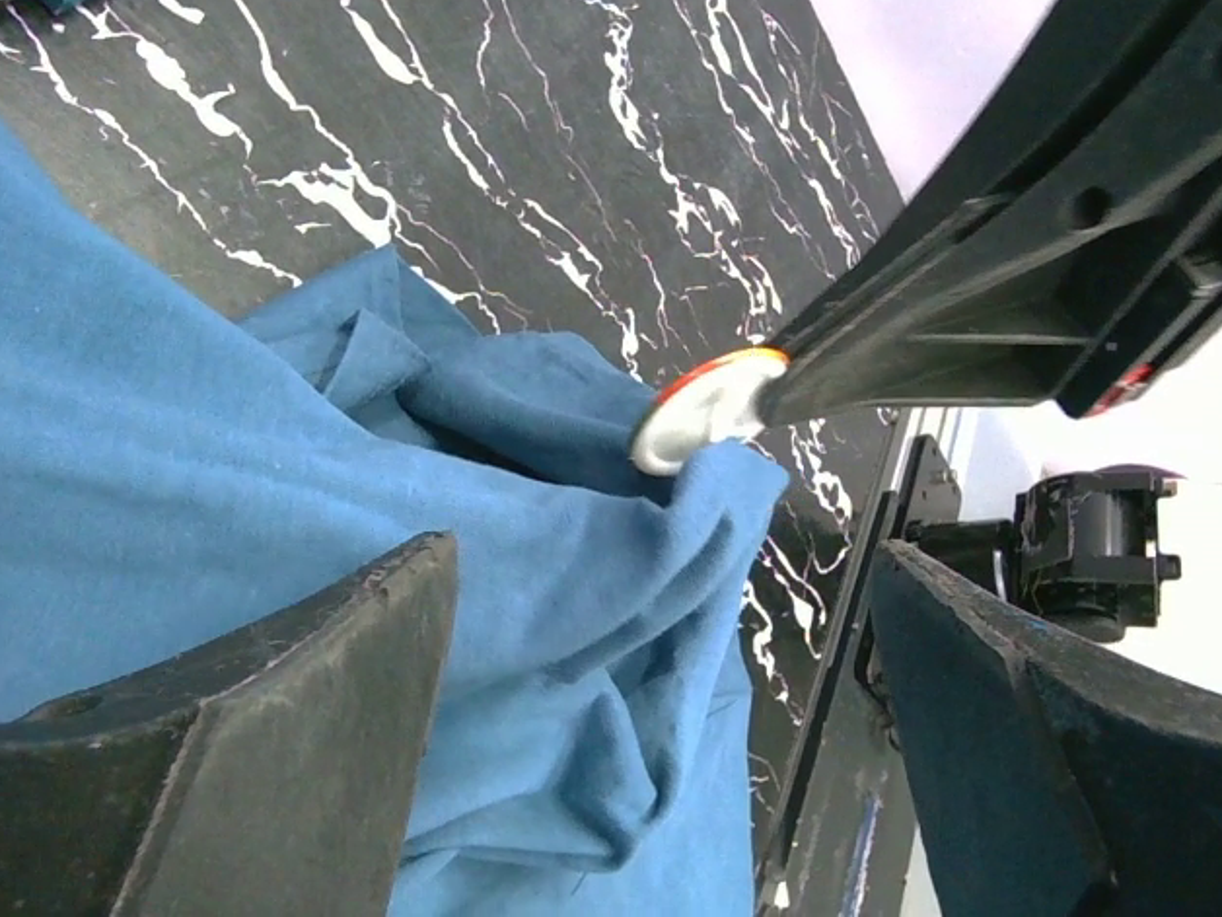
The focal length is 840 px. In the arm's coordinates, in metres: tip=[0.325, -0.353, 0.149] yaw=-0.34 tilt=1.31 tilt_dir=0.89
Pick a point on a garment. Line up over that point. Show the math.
Garment: at (146, 464)
Where the gripper would land: (513, 574)
Error right in the image ≈ -0.065 m
Error up in the image ≈ 0.013 m
Image right, in the arm's axes = (cos(yaw), sin(yaw)) = (cos(-0.34), sin(-0.34)) = (0.943, -0.333)
Image up, in the arm's axes = (-sin(yaw), cos(yaw)) = (0.333, 0.943)
Move = error right × image right + error up × image up = -0.065 × (0.943, -0.333) + 0.013 × (0.333, 0.943) = (-0.057, 0.034) m
Goal = tip + move = (0.325, -0.353) + (-0.057, 0.034) = (0.268, -0.319) m
Distance to move = √((-0.057)² + 0.034²) = 0.066 m
Lined up before moving (within 0.02 m)? 0.066 ≥ 0.02, so no
